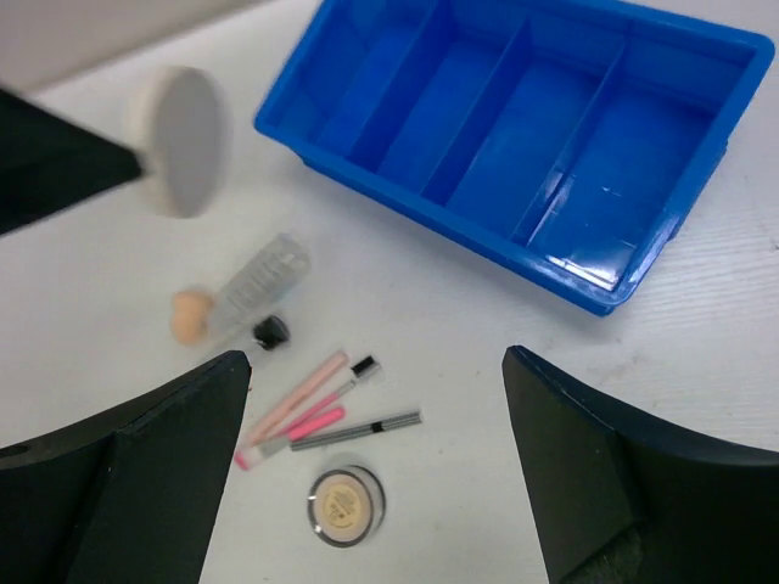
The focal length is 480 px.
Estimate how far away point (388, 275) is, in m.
0.45
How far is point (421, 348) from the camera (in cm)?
42.4
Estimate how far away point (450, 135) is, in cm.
44.5
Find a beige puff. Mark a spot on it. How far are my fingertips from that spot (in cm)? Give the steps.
Where the fingertips would meet: at (374, 357), depth ≈ 14.9 cm
Beige puff: at (192, 304), depth ≈ 48.7 cm
Forward = object depth − fingertip depth = 48.7 − 14.9 = 33.8 cm
Right of the fingertips ≈ -19.7 cm
Down from the fingertips ≈ -1.0 cm
Distance = √(forward² + right² + down²) = √(33.8² + (-19.7)² + (-1.0)²) = 39.1 cm
